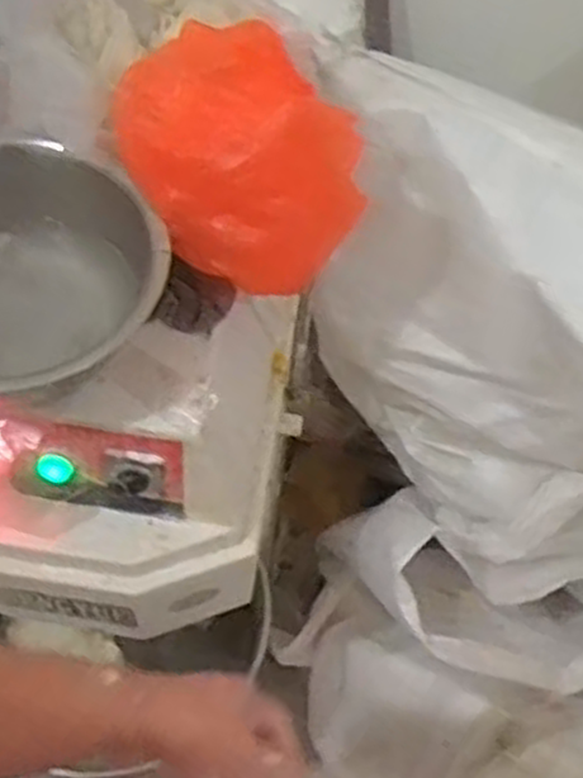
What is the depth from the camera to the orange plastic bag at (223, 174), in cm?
67.3
